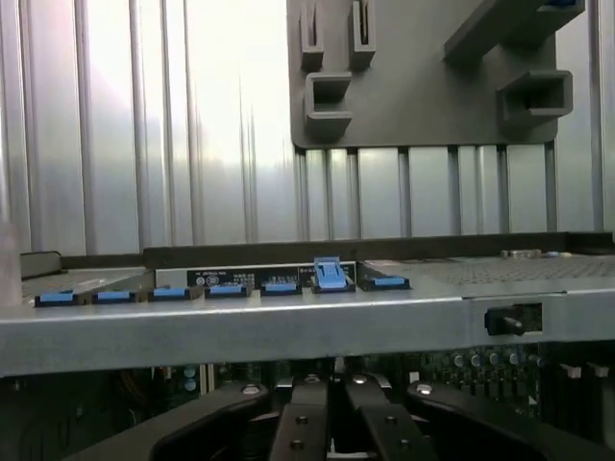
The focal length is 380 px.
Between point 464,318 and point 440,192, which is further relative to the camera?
point 440,192

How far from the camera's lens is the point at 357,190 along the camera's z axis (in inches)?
11.41

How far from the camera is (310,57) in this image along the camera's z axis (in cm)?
26.5

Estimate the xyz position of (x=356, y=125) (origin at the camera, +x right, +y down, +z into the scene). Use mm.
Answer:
(37, -83, 285)

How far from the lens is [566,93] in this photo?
251 millimetres

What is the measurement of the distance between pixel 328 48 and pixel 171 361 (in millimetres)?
251

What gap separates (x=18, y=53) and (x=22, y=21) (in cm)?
2.4

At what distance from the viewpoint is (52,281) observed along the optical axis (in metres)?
0.21

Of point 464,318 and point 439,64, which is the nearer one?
point 464,318

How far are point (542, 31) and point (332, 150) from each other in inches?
6.86

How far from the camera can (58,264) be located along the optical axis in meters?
0.26

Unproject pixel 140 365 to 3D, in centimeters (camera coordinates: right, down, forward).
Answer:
(-5.1, 4.0, 11.6)

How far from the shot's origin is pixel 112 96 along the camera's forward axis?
0.910 ft

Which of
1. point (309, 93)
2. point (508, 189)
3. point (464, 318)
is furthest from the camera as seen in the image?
point (508, 189)

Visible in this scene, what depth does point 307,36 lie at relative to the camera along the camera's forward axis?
0.852 feet

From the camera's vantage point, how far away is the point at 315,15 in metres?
0.26

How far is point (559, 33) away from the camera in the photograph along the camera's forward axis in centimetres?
29.9

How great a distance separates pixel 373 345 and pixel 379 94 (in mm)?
220

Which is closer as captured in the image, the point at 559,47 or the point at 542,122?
the point at 542,122

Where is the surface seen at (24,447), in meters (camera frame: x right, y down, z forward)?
(-0.104, 0.078, 0.139)

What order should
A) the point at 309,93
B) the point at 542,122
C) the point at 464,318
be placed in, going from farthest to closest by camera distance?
1. the point at 542,122
2. the point at 309,93
3. the point at 464,318

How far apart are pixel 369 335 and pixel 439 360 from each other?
181mm

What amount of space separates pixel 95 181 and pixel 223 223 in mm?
98
